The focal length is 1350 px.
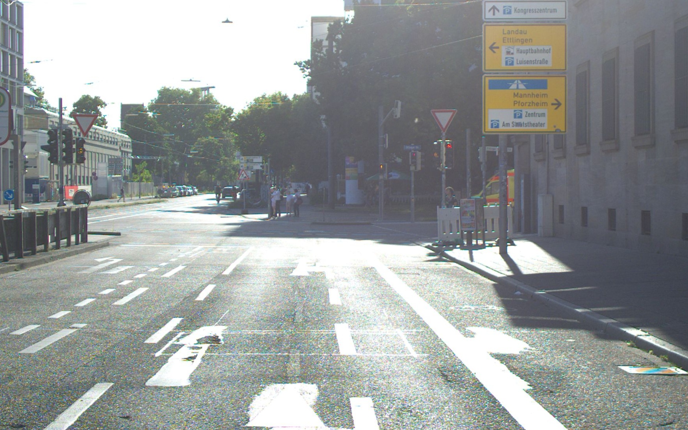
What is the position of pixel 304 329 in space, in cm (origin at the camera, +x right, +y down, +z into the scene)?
(-44, 126, 1492)

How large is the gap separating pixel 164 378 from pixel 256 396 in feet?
4.25

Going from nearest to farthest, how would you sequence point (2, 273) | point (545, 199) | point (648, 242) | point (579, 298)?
point (579, 298) < point (2, 273) < point (648, 242) < point (545, 199)

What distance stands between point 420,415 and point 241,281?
43.6ft

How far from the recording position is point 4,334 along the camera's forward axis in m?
14.0

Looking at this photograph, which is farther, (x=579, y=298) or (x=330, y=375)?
(x=579, y=298)

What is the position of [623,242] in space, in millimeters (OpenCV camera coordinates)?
(6586, 655, 31840)

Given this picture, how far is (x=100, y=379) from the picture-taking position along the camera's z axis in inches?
424

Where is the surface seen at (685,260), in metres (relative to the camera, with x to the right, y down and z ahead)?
(6.20, 0.82, 24.51)

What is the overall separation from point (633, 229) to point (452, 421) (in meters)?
23.6

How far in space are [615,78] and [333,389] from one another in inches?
955

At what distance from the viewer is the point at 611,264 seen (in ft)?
81.3

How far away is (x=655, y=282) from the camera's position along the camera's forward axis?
20350 mm

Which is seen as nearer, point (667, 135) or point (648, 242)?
point (667, 135)

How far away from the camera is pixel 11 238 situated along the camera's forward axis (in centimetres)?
2726

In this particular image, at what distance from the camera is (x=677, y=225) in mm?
27905

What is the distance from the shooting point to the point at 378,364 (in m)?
11.9

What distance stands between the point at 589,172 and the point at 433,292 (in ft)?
59.1

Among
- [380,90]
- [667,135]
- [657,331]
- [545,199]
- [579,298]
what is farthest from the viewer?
[380,90]

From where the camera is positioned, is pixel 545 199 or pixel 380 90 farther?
pixel 380 90

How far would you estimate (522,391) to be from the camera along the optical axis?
10339 mm

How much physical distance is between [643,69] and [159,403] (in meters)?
23.3

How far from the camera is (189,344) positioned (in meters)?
13.4
